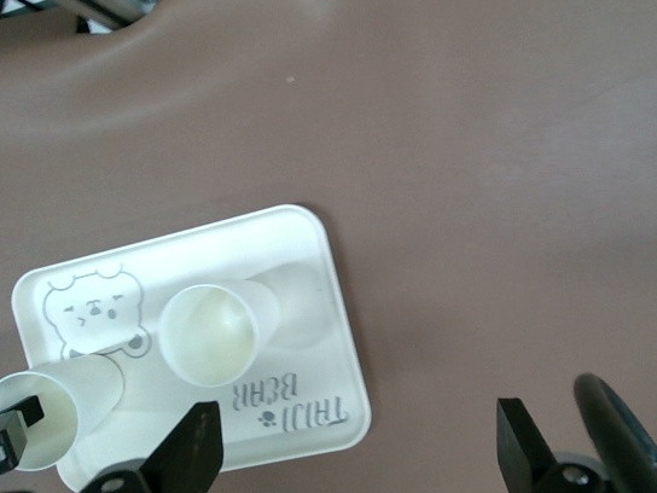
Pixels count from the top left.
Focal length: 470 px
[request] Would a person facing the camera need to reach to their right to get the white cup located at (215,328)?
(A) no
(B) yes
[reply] B
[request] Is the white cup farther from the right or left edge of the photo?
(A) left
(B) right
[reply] B
